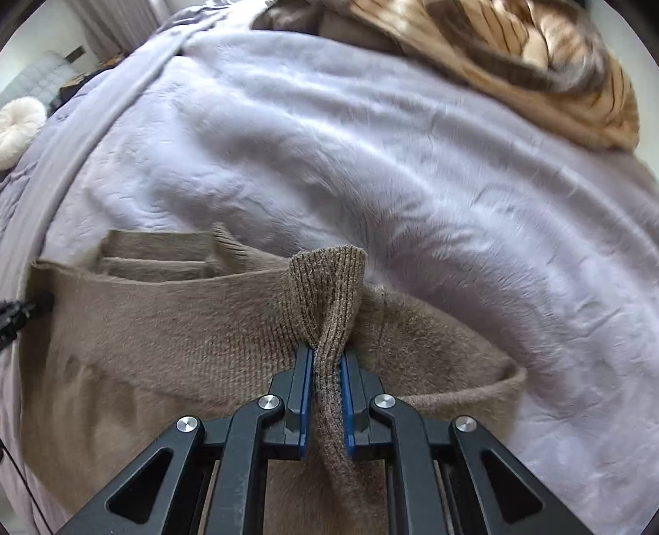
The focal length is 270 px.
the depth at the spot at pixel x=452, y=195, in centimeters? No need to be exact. 15 centimeters from the camera.
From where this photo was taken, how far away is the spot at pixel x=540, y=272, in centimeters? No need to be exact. Around 12 centimeters.
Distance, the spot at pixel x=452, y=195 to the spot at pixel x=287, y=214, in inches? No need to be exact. approx 4 inches
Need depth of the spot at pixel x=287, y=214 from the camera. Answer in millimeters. I'd estimate 165 millimeters.
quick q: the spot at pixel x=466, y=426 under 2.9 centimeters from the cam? nope
